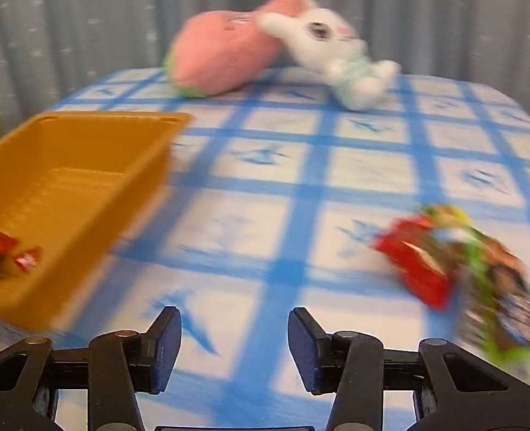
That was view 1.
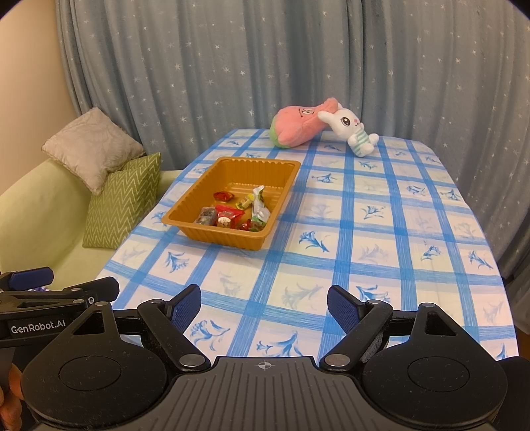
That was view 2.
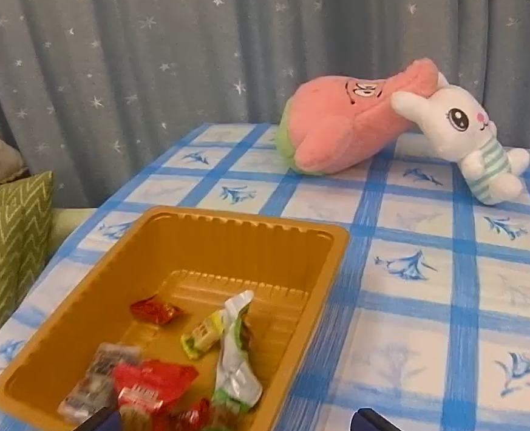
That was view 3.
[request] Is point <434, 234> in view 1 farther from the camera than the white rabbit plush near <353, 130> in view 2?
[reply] no
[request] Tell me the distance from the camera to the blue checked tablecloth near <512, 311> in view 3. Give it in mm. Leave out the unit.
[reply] 386
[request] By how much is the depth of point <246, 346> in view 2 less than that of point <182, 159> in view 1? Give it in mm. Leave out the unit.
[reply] 129
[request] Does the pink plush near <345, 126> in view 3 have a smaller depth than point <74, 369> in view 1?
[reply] no
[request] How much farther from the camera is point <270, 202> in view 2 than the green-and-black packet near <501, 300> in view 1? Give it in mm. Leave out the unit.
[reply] 353
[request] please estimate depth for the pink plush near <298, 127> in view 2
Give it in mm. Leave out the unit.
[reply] 699
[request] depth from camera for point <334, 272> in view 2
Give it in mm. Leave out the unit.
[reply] 398
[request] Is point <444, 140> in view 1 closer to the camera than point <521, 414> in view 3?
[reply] no
